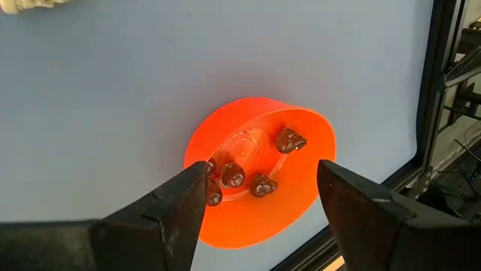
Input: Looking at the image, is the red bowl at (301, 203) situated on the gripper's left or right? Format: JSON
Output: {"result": "right"}
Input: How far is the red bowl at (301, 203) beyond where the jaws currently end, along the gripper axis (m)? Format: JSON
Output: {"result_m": 0.076}
